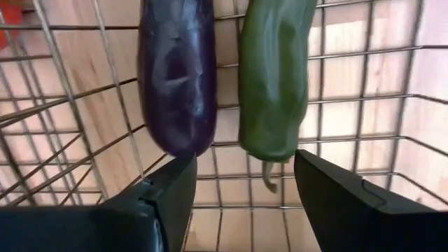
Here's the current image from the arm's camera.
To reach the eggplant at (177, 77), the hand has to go left.
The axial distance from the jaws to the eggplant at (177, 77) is 0.02 metres.
